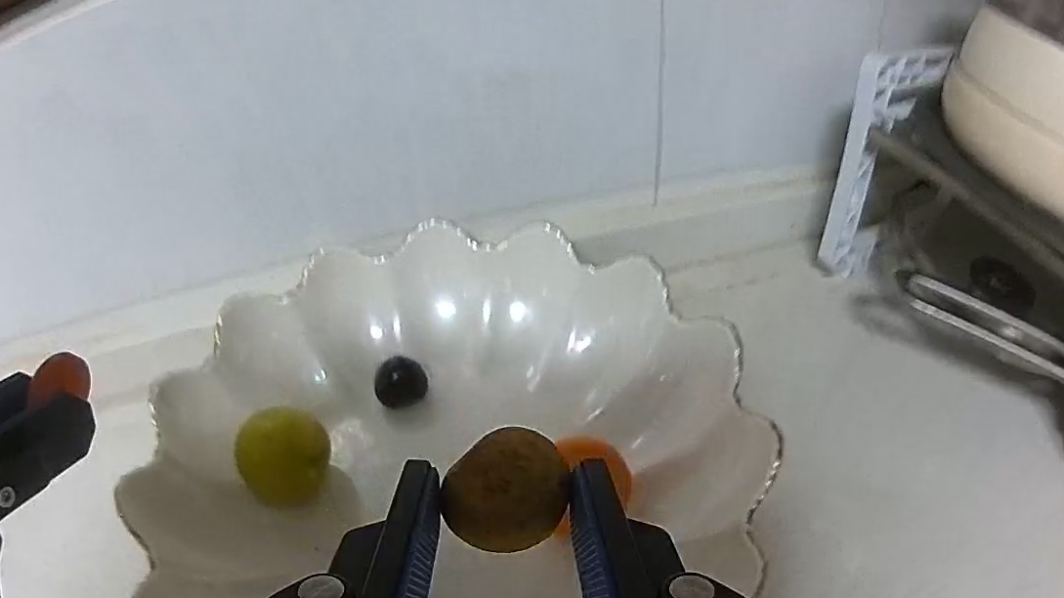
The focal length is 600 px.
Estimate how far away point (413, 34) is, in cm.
28.2
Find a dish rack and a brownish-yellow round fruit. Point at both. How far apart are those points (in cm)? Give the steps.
Dish rack: pixel (926, 151), depth ≈ 27.1 cm
Brownish-yellow round fruit: pixel (503, 495), depth ≈ 11.4 cm
Gap in the image plane ≈ 27.0 cm
Depth gap = 27.1 − 11.4 = 15.7 cm
Distance = √(gap in the image plane² + depth gap²) = √(27.0² + 15.7²) = 31.2 cm
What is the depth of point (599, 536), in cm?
9.4
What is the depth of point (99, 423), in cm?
34.1
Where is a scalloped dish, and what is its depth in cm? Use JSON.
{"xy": [520, 332], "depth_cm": 33.5}
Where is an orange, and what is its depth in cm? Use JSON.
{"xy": [584, 443], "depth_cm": 25.9}
